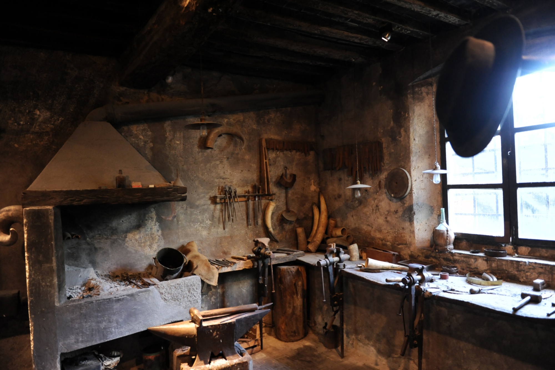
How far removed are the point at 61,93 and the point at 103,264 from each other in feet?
7.09

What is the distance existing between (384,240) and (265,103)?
2.77 meters

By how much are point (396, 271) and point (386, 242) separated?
2.44 feet

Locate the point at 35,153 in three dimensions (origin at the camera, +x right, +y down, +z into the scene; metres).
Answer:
(-2.85, -0.37, 4.01)

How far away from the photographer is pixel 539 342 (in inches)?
111

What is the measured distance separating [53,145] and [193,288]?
7.91 feet

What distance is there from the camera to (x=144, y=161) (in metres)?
4.04

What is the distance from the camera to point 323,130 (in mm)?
6031

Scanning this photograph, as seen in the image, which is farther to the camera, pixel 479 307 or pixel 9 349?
pixel 9 349

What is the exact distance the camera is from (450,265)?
423 centimetres

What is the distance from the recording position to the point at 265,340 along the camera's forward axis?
4.98 meters

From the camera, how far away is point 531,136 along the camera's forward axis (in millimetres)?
3740

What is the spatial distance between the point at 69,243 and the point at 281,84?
389 cm

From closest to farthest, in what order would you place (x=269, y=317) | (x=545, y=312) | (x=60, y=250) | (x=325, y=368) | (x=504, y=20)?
(x=504, y=20), (x=545, y=312), (x=60, y=250), (x=325, y=368), (x=269, y=317)

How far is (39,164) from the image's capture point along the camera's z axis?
13.2ft

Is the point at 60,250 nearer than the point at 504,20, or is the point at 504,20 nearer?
the point at 504,20

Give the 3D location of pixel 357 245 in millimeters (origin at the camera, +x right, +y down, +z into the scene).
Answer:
(1233, 936, 5238)

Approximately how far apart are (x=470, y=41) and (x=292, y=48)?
3.71m

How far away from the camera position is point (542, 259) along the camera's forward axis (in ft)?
12.0

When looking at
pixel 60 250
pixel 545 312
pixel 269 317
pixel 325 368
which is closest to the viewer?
pixel 545 312

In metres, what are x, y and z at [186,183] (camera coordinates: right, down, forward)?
(-1.30, -0.02, 4.88)

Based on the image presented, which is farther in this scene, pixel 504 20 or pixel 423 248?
pixel 423 248

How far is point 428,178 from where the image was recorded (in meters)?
4.73
